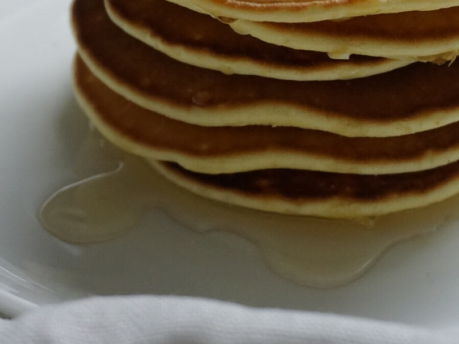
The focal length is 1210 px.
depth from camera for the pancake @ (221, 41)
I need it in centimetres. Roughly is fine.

26

